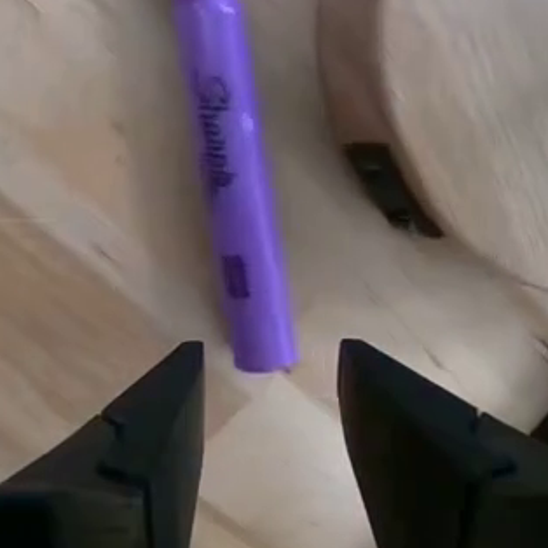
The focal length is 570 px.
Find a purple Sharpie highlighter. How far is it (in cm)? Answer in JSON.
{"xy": [227, 150], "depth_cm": 13.8}
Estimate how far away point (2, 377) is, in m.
0.15
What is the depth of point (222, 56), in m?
0.13
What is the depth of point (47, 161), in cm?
14.2
